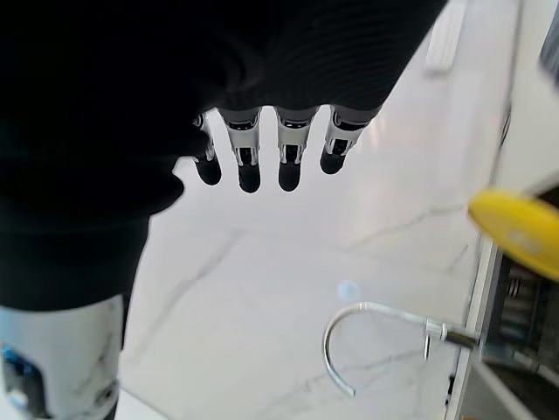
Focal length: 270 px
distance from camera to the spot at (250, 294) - 34.4 inches
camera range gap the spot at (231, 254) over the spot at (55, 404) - 33.7 inches
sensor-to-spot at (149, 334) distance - 40.0 inches
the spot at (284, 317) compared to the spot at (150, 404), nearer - The spot at (284, 317)
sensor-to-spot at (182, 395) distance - 36.4 inches
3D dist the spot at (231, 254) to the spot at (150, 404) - 24.1 inches
